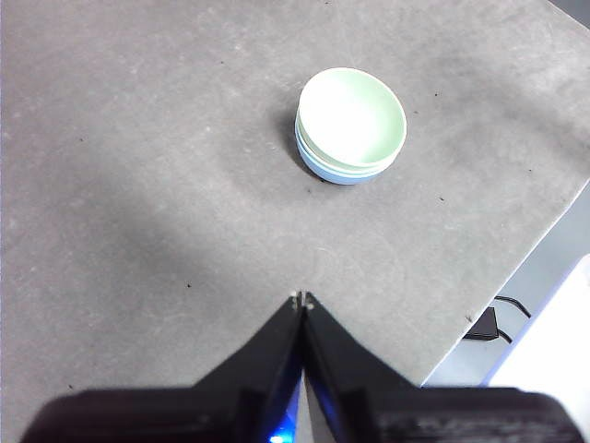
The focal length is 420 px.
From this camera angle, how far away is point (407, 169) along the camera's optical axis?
23.39 inches

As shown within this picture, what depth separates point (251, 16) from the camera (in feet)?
2.260

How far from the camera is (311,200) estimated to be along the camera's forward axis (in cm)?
54.8

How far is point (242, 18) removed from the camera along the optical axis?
683mm

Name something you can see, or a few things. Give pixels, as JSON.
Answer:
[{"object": "black cable", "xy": [504, 336]}]

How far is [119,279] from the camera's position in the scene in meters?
0.470

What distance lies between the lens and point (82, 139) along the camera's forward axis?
0.542m

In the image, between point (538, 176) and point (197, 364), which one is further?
point (538, 176)

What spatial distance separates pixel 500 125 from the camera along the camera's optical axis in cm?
65.7

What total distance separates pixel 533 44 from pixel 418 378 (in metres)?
0.640

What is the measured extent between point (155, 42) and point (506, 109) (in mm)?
557

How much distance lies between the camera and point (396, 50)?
703 mm

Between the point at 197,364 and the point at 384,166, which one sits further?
the point at 384,166

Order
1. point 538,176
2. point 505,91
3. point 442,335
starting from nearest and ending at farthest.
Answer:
point 442,335, point 538,176, point 505,91

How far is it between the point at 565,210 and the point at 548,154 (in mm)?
98

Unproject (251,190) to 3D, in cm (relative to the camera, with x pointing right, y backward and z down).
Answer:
(-6.6, -54.3, -4.1)

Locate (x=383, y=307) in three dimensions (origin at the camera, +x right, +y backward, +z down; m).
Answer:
(0.098, -0.499, 0.102)

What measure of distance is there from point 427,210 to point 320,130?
7.34 inches
